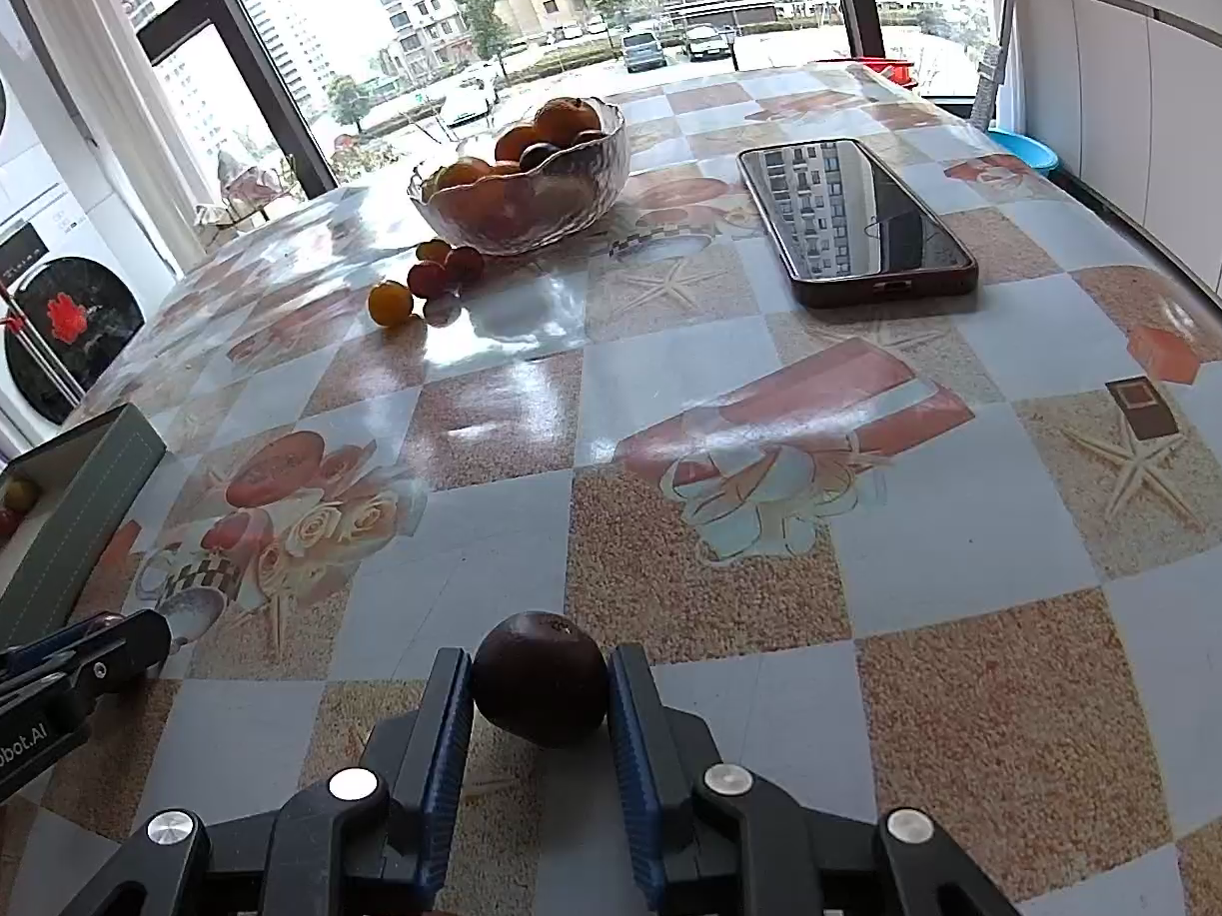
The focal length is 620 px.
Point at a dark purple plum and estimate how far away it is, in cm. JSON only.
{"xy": [540, 678], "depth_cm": 11.1}
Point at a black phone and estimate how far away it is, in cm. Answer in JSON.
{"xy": [857, 222], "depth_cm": 20.6}
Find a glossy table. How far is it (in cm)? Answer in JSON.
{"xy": [992, 521], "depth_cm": 11.8}
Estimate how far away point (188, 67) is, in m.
1.361
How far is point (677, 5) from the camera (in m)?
2.266
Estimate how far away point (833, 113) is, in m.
0.320
